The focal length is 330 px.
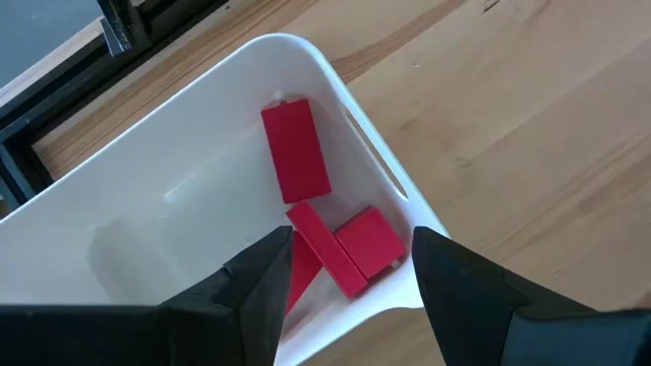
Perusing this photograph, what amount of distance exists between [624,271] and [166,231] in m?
0.31

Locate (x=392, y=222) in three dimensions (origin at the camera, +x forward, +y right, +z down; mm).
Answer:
(220, 43, 24)

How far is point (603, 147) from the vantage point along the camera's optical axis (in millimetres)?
216

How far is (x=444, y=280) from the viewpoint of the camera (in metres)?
0.08

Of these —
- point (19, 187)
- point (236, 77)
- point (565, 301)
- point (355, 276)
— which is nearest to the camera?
point (565, 301)

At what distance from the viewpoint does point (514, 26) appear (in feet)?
0.72

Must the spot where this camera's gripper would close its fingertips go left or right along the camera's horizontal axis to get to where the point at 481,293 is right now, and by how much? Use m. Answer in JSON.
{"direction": "right", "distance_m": 0.022}

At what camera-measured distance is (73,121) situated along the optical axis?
0.23m

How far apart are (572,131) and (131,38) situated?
0.953ft

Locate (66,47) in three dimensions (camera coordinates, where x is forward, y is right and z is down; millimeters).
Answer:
(229, -183, -97)

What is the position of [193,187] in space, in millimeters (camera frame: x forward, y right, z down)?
(225, -91, 1)

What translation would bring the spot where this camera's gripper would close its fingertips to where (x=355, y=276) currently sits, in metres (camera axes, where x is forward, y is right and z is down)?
(0.082, 0.006, 0.033)

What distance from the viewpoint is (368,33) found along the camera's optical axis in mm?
223

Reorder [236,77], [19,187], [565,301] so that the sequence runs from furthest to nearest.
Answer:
[19,187], [236,77], [565,301]

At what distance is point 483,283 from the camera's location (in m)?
0.07

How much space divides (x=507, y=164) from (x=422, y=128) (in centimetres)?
6.1

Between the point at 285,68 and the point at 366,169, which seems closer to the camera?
the point at 285,68

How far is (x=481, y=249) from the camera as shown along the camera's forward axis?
21.9 cm

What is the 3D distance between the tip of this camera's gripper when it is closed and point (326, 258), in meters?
0.09

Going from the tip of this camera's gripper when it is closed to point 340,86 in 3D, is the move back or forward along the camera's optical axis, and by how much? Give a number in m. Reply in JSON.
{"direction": "forward", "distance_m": 0.034}

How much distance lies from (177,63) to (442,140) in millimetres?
190

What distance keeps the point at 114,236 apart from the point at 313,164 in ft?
0.47

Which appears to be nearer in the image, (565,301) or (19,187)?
(565,301)

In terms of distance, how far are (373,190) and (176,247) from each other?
0.460ft

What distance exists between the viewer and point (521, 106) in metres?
0.22

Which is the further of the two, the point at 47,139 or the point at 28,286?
the point at 47,139

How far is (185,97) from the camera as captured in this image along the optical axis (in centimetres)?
14.9
